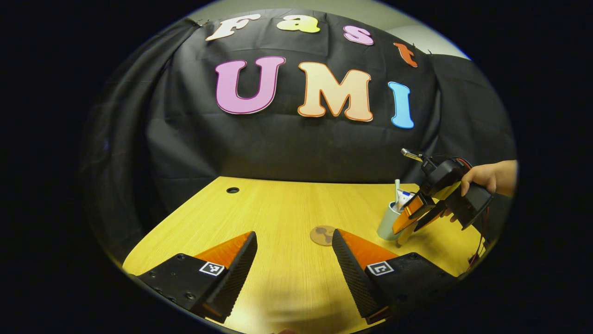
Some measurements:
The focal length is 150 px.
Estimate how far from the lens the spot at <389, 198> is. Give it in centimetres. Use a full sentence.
The depth of the spot at <389, 198> is 52.7 centimetres.
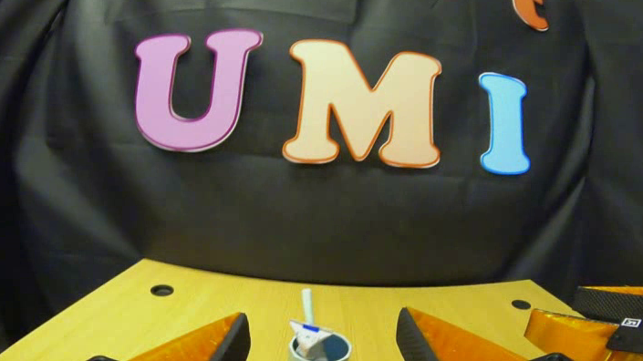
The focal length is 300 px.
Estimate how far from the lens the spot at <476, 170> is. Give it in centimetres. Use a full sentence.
The depth of the spot at <476, 170> is 62.0 centimetres.
